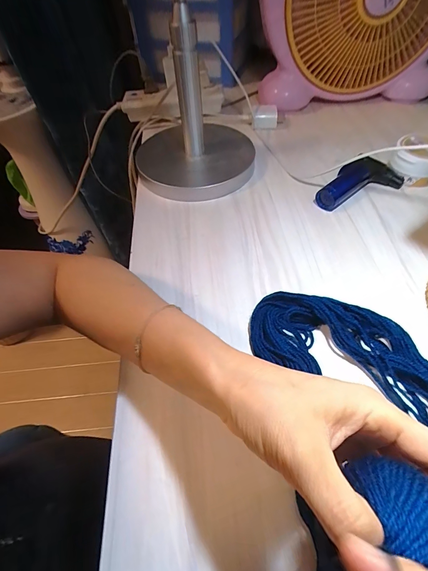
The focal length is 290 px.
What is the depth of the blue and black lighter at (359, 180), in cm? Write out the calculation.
Edge pixels: (315, 203), (400, 175)
Physical span ≈ 11.7 cm
Span in pixels = √((400 - 315)² + (203 - 175)²) = 89 px
Distance = focal length × physical span / span in pixels = 290 × 11.7 / 89 = 38.1 cm
